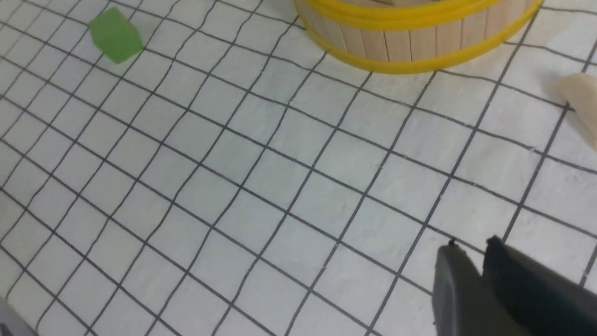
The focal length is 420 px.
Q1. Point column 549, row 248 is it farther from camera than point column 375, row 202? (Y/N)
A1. N

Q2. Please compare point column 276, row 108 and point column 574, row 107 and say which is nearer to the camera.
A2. Point column 574, row 107

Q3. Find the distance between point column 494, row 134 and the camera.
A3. 12.1 in

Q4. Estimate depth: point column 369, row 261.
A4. 11.8 in

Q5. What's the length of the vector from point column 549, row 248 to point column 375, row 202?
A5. 4.5 in

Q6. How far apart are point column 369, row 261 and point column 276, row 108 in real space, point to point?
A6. 6.2 in

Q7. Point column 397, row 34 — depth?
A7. 12.1 in

